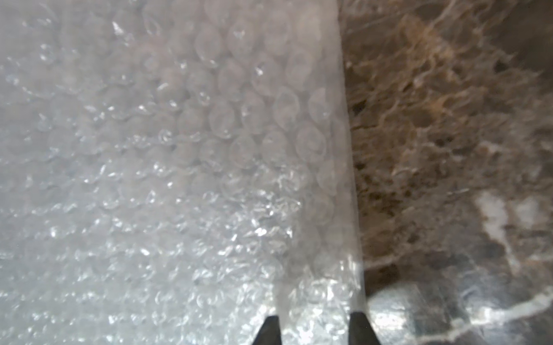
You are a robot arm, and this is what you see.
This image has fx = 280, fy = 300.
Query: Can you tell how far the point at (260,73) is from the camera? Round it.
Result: 9 cm.
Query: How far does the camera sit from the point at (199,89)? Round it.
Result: 10 cm.
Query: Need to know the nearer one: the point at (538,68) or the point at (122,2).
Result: The point at (538,68).
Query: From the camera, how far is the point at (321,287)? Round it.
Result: 10 cm.
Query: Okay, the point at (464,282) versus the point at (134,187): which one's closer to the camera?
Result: The point at (464,282).
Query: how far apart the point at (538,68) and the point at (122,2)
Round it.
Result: 12 cm.
